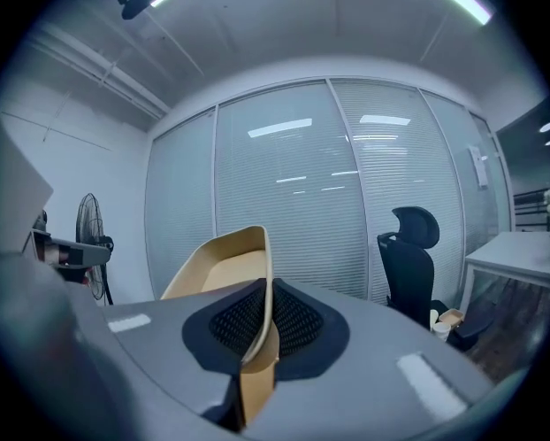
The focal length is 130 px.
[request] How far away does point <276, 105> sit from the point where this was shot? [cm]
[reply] 88.3
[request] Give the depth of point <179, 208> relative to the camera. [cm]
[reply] 105.6
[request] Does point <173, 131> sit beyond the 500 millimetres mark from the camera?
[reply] yes
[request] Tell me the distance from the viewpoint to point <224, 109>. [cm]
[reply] 98.9
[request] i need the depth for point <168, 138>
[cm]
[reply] 114.4
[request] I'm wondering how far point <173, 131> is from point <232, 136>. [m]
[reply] 0.889
